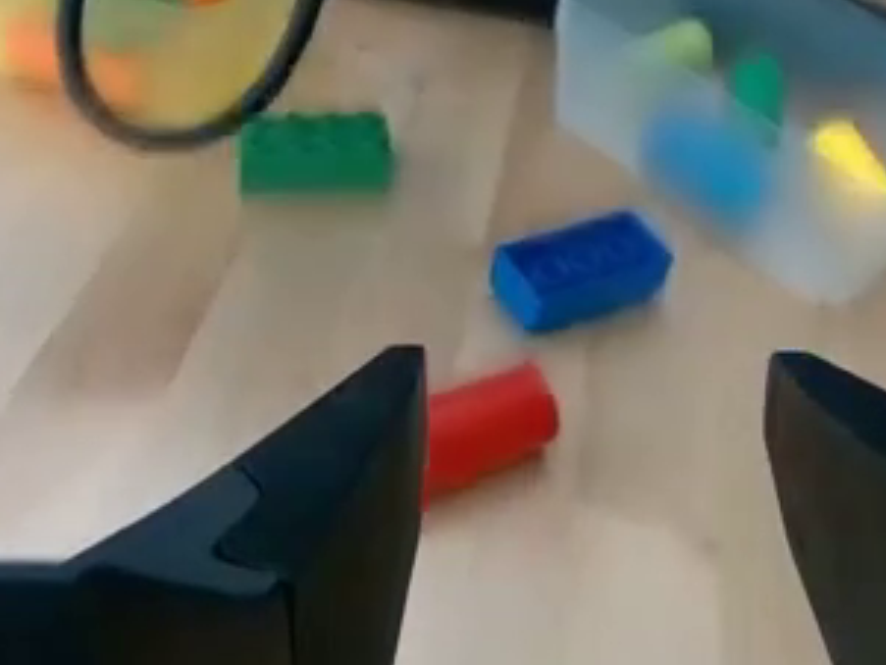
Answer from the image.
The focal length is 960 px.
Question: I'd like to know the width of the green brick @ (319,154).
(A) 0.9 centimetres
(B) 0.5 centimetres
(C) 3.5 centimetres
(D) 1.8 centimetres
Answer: C

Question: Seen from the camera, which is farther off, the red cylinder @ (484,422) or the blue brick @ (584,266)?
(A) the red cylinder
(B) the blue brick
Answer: B

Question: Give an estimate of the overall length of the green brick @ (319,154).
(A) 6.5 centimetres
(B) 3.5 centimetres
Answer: A

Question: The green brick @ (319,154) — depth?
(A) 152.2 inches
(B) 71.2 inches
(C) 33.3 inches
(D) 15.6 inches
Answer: D

